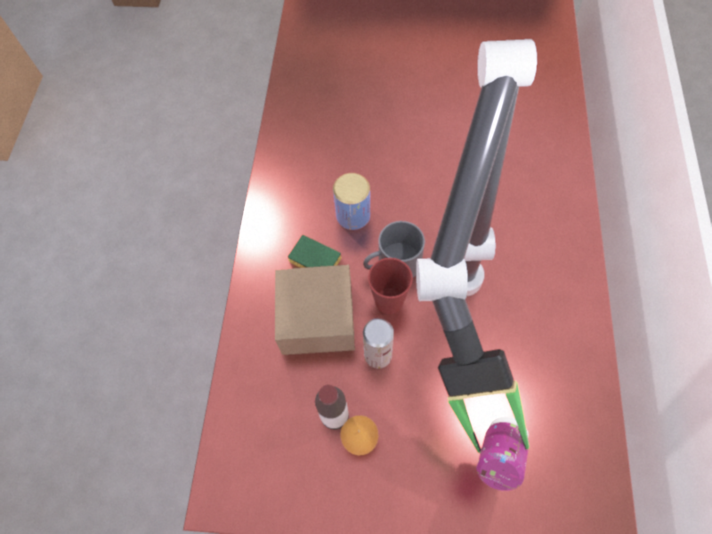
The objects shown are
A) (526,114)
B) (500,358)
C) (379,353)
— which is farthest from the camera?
(526,114)

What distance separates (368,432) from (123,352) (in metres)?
1.237

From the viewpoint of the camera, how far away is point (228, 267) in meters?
2.074

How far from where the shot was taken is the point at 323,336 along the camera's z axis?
1049 millimetres

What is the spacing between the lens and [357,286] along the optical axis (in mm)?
1187

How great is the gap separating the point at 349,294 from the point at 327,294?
41mm

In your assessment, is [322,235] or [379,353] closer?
[379,353]

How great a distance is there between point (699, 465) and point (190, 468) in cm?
137.4

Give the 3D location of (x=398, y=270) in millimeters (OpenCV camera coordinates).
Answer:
(81, 6, 1112)

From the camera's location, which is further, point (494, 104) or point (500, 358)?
point (500, 358)

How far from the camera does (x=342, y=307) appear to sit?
42.20 inches

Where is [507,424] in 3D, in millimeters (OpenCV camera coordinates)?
(232, 240, 891)

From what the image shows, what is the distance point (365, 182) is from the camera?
3.826 feet

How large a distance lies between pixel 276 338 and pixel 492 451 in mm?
423

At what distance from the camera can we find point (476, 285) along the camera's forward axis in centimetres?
114.1

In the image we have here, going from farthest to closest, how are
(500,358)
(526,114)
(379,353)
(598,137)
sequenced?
(598,137) → (526,114) → (379,353) → (500,358)

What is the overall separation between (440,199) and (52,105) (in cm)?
193.3

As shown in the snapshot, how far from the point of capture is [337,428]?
3.465 ft

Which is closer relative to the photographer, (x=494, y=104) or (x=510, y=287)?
(x=494, y=104)

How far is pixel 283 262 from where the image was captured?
121.7cm

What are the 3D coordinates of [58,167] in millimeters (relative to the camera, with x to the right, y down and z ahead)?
(-1171, -390, 2292)

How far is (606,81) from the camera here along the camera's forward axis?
4.972 ft

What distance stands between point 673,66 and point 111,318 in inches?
70.51
